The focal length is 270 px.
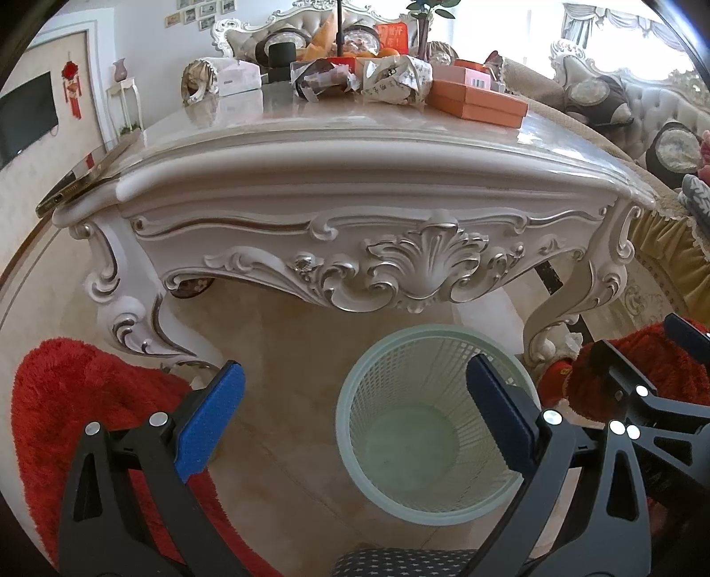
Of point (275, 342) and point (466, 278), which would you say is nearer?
point (466, 278)

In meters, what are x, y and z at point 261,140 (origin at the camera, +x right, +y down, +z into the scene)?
(-0.058, -0.093, 0.146)

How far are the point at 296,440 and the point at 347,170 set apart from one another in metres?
0.474

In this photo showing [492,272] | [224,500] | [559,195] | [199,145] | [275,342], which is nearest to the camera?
[199,145]

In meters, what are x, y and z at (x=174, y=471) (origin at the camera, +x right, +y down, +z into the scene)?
(-0.043, 0.044, 0.044)

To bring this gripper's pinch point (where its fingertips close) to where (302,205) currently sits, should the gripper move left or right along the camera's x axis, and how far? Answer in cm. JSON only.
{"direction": "left", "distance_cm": 3.9}

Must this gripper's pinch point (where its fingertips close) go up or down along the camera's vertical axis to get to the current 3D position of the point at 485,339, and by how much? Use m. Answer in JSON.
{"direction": "down", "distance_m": 0.034}

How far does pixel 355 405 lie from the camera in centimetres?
30.4

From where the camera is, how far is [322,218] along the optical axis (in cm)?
21.1

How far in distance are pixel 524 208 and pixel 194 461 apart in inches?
11.78

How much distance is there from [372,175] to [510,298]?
67.4 cm

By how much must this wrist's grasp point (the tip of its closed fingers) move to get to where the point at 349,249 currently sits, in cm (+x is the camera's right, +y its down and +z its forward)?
(-0.3, -6.9, 11.3)

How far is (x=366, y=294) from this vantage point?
0.284 m

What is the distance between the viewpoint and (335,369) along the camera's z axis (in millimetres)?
554

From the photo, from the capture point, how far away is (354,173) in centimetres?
17.0

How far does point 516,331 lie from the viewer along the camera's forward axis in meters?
0.608

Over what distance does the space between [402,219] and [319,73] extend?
0.155m

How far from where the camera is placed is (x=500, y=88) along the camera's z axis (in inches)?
8.90

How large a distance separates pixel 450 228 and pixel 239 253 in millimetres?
193

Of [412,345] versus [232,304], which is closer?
[412,345]

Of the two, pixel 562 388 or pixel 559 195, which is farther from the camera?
pixel 562 388

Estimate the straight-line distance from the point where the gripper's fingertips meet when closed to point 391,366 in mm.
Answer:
250

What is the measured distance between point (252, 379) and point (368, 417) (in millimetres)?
266

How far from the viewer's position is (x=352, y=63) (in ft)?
0.770

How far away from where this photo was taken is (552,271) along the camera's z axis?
0.759m

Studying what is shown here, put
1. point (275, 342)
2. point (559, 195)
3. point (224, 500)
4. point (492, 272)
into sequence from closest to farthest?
point (559, 195) < point (492, 272) < point (224, 500) < point (275, 342)

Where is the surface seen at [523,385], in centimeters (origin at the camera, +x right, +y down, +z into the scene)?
(21.9, 12.5, 28.7)
